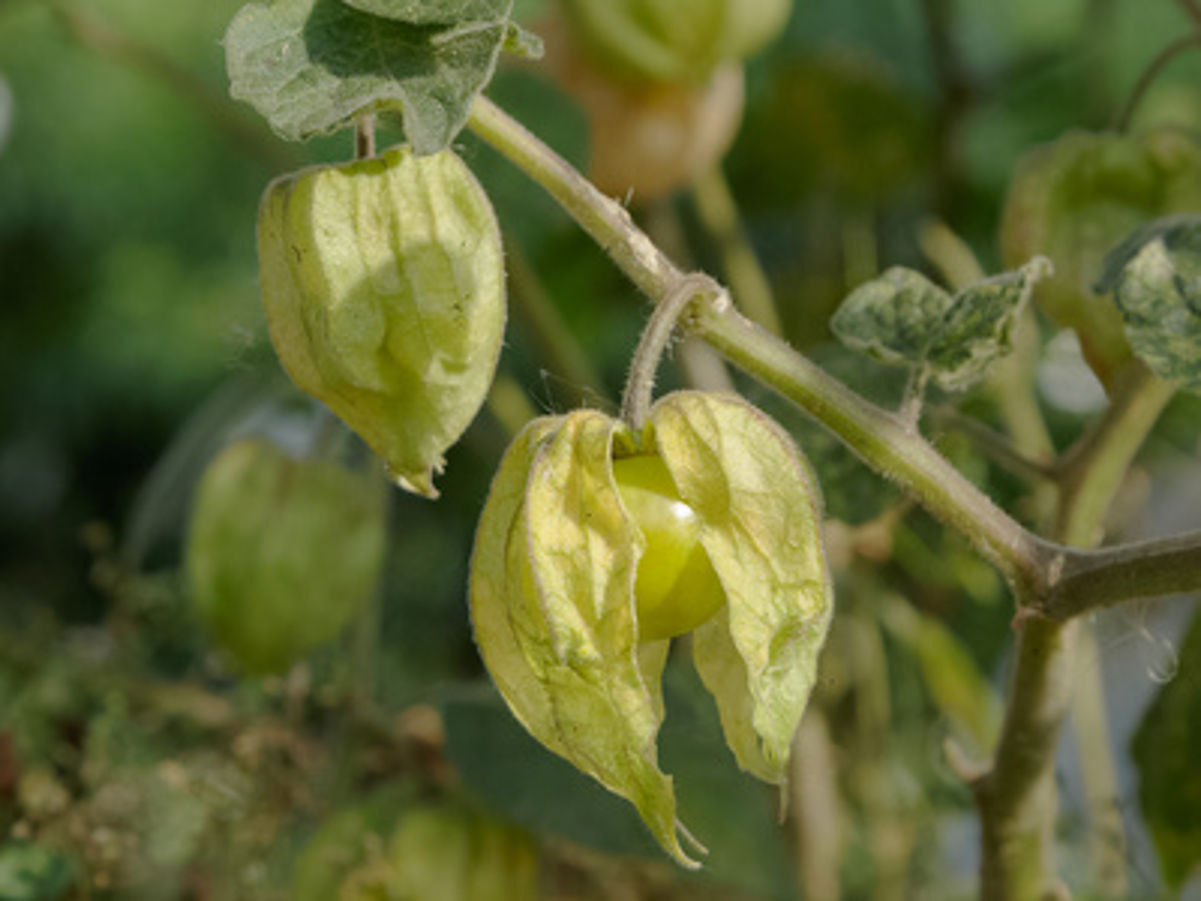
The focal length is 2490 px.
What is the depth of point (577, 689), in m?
0.199
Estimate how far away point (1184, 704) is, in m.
0.283
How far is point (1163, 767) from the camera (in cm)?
28.4
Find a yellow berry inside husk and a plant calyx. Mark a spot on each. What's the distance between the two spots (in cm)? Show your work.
Yellow berry inside husk: pixel (668, 554), depth ≈ 20.7 cm
Plant calyx: pixel (650, 581), depth ≈ 20.6 cm
Offset across the image ≈ 0.3 cm
Depth offset = 20.7 − 20.6 = 0.1 cm
Straight-line distance = √(offset across the image² + depth offset²) = √(0.3² + 0.1²) = 0.3 cm
